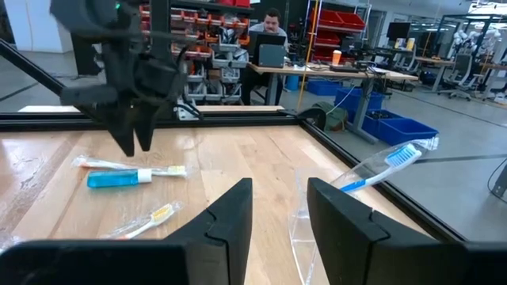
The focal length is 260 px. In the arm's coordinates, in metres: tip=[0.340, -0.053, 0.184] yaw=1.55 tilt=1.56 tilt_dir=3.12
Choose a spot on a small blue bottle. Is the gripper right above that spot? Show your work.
Small blue bottle: pixel (115, 178)
Where the gripper would land: below the picture
Offset right in the picture ≈ -0.218 m
Offset up in the picture ≈ 0.255 m
Picture right, in the arm's axes = (cos(yaw), sin(yaw)) = (cos(1.55), sin(1.55)) = (0.021, 1.000)
Picture up, in the arm's axes = (-sin(yaw), cos(yaw)) = (-1.000, 0.021)
Move = offset right × picture right + offset up × picture up = -0.218 × (0.021, 1.000) + 0.255 × (-1.000, 0.021) = (-0.260, -0.213) m
New position = tip + move = (0.340, -0.053) + (-0.260, -0.213) = (0.080, -0.266) m
Length of the move = √((-0.260)² + (-0.213)²) = 0.336 m
Lined up (within 0.02 m)? 0.336 ≥ 0.02, so no
